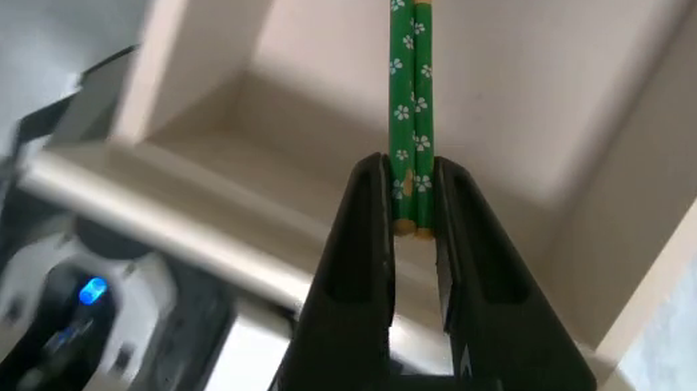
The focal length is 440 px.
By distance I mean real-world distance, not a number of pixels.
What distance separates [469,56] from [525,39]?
48 mm

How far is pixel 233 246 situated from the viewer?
0.23 metres

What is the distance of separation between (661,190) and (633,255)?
4.5 centimetres

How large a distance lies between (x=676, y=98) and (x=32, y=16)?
956 millimetres

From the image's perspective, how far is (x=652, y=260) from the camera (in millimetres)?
248

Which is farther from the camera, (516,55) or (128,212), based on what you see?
(516,55)

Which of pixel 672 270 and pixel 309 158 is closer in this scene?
pixel 672 270

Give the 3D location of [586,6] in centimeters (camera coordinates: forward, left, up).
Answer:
(33.6, -19.3, 15.3)

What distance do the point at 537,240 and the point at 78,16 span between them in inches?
32.39

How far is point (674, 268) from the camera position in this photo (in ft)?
0.80

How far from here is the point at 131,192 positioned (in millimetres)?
235

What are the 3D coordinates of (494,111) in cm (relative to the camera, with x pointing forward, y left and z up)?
(37.2, -12.7, 7.3)

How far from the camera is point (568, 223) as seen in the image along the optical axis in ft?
1.22

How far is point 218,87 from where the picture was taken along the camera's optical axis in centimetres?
34.6

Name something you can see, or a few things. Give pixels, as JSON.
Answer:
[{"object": "green-ended chopsticks", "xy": [406, 63]}]

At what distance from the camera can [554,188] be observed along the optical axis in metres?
0.38

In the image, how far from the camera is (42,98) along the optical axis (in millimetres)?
840

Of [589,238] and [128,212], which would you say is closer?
[128,212]
